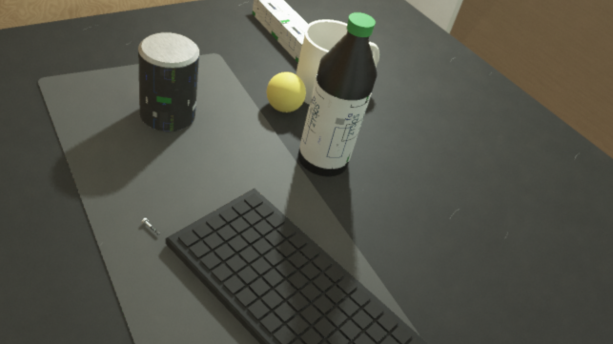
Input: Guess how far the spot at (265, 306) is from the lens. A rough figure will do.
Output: 58 cm
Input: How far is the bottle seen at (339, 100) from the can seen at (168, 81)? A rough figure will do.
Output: 21 cm
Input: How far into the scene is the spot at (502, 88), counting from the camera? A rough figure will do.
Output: 100 cm
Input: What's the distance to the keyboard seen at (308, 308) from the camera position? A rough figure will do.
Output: 59 cm
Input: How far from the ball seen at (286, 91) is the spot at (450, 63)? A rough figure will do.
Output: 37 cm
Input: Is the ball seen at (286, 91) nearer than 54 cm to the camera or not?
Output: no
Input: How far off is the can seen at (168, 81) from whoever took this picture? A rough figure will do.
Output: 70 cm
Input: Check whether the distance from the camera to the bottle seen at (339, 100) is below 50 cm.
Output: no
